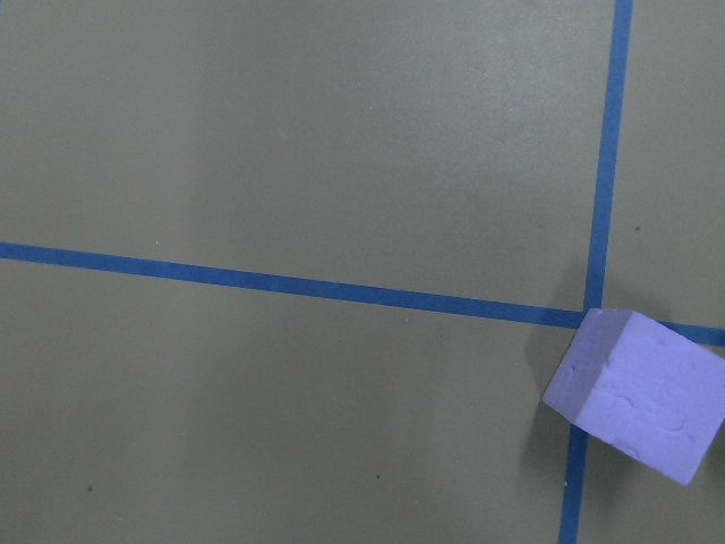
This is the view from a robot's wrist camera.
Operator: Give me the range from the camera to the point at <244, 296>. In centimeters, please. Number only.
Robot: 31.8
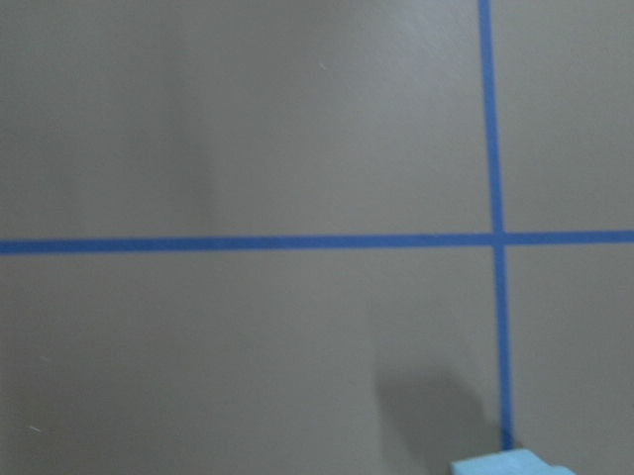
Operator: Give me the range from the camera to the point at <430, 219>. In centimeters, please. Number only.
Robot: 37.3
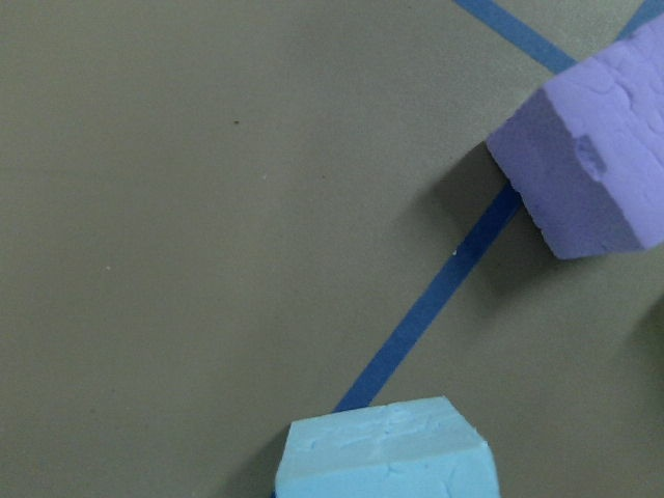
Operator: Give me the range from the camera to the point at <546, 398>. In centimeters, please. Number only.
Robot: 19.3
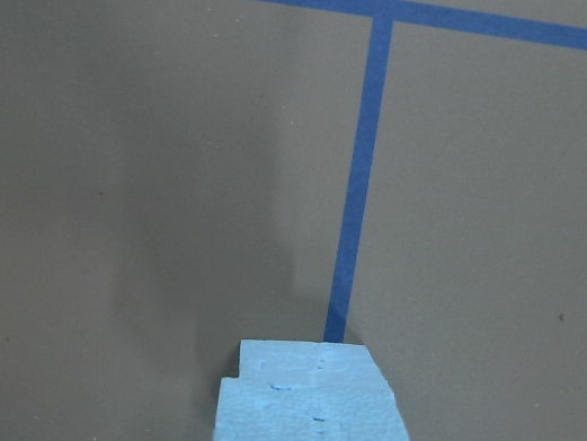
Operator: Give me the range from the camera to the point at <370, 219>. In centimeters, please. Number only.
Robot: 25.7
